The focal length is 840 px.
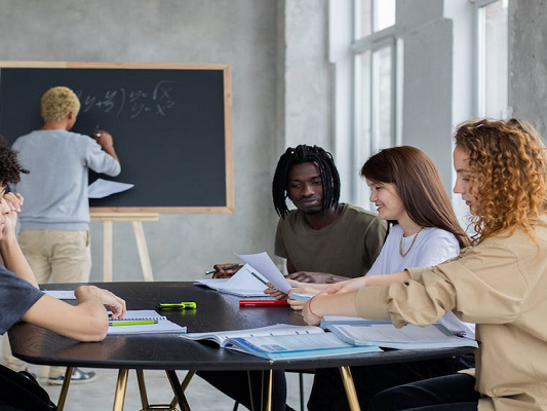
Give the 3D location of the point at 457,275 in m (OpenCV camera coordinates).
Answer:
(0.36, 0.14, 1.67)

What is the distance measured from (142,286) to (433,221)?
105 cm

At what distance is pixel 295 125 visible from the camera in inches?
259

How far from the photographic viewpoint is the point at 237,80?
6.97m

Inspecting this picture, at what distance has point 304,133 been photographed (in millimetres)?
6577

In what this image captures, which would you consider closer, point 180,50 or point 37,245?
point 37,245

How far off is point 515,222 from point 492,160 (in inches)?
5.9

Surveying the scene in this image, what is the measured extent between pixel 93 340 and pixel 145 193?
123 inches

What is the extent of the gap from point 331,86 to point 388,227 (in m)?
3.44

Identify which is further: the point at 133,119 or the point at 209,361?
the point at 133,119

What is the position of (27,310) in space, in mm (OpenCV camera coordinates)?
(-494, 211, 1675)

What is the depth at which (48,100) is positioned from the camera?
446 cm

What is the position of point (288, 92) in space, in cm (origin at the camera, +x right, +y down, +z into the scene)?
(12, -88, 659)

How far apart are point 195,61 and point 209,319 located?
498cm

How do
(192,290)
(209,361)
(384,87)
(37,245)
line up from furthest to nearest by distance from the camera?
1. (384,87)
2. (37,245)
3. (192,290)
4. (209,361)

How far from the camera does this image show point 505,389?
1725mm

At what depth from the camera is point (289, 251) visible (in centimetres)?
343

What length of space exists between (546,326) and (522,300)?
77mm

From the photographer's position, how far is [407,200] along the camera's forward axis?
262 cm

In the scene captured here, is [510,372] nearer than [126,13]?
Yes

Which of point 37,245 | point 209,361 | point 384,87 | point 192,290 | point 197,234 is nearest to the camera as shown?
point 209,361

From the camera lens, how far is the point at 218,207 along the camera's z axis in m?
4.91

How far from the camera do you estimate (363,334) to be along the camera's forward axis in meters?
1.89
